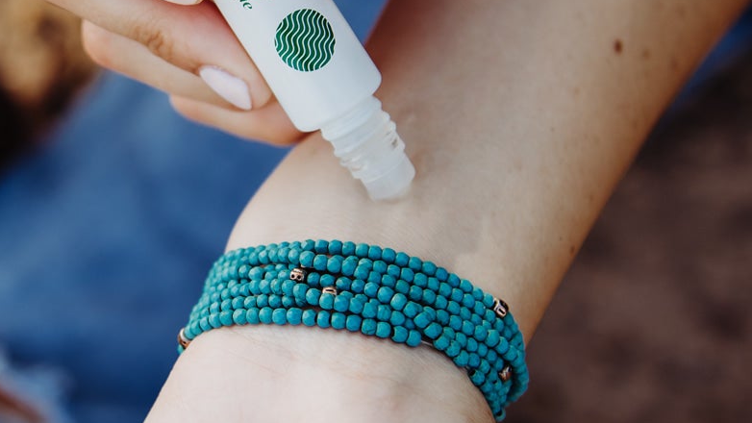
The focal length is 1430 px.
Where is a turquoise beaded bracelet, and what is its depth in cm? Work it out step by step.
Location: (369, 307)
Endpoints: (212, 267), (519, 342)
Size in the image = √((519 − 212)² + (342 − 267)²) = 316 px
Physical size ≈ 6.1 cm
Depth = focal length × physical size / size in the image = 1430 × 6.1 / 316 = 27.6 cm
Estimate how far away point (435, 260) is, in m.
0.289
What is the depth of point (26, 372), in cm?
44.1
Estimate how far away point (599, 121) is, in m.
0.301
